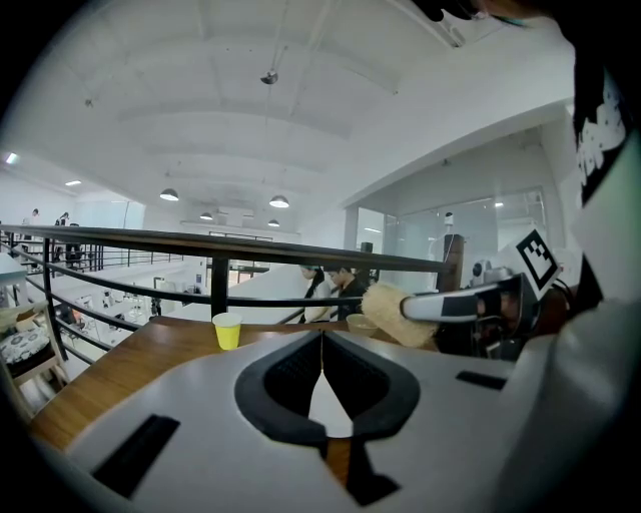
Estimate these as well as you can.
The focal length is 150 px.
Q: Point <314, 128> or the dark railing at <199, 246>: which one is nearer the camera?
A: The dark railing at <199, 246>
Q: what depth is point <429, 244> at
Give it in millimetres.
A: 3056 mm
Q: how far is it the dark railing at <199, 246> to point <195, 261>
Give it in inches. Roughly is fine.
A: 240 in
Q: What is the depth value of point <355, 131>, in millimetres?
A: 2558 mm
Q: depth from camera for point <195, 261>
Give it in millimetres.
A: 4826 mm
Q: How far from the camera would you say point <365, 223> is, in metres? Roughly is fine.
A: 3.83 m
